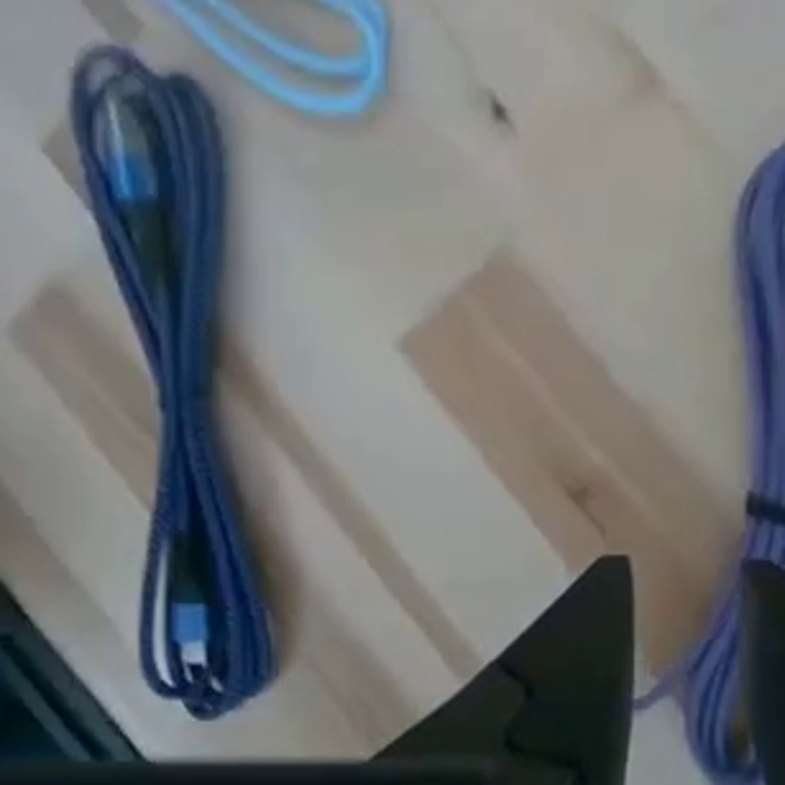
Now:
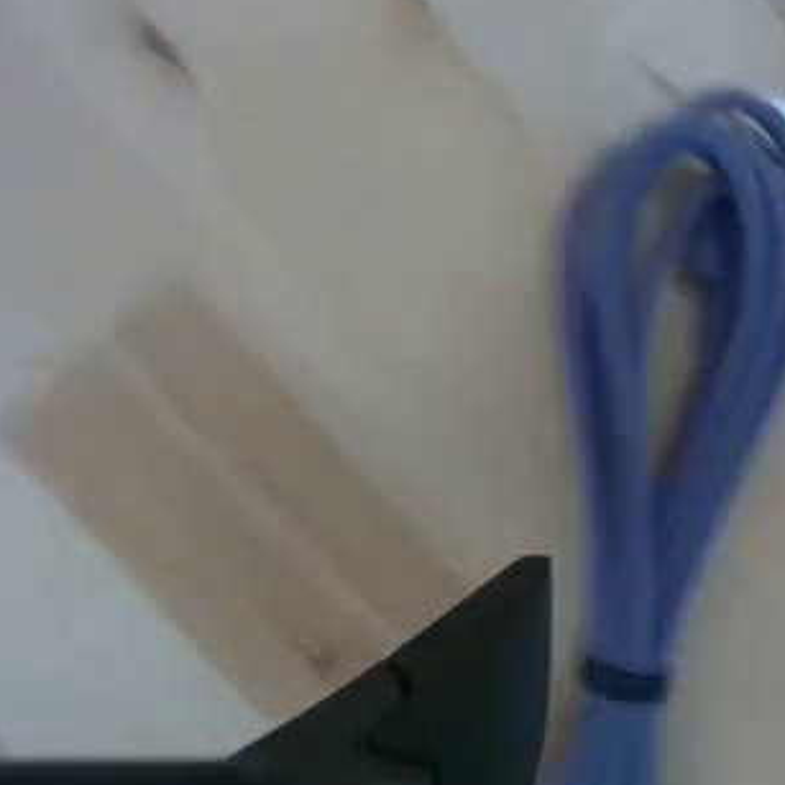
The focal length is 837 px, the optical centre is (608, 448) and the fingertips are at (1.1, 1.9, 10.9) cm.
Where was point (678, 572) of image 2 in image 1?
out of view
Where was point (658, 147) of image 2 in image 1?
out of view
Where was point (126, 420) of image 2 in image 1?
[467, 336]
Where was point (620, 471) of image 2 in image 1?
[774, 378]
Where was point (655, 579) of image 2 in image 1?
out of view
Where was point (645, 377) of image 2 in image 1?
out of view
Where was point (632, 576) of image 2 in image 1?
[781, 445]
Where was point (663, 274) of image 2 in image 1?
out of view
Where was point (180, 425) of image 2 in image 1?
[498, 339]
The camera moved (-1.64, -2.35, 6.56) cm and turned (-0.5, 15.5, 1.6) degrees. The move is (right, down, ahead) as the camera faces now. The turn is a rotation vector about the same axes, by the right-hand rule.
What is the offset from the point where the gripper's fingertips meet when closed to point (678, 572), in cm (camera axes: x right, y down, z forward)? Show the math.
In image 1: out of view, so can't triangulate
Depth by eye: about 12.9 cm
Right of the camera = (x - centre x) * depth / focal length = (678 - 608) * 12.9 / 837 = 1.1 cm
Down from the camera = (y - centre y) * depth / focal length = (572 - 448) * 12.9 / 837 = 1.9 cm
From the fingertips = (right, down, depth) - fingertips = (1.1, 1.9, 12.9) - (1.1, 1.9, 10.9) = (0.0, 0.0, 2.0) cm
Between the fingers? no
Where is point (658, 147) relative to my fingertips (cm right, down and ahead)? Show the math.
In image 1: out of view, so can't triangulate
Depth by eye: about 11.4 cm
Right of the camera = (x - centre x) * depth / focal length = (658 - 608) * 11.4 / 837 = 0.7 cm
Down from the camera = (y - centre y) * depth / focal length = (147 - 448) * 11.4 / 837 = -4.1 cm
From the fingertips = (right, down, depth) - fingertips = (0.7, -4.1, 11.4) - (1.1, 1.9, 10.9) = (-0.4, -6.0, 0.5) cm
Between the fingers? no
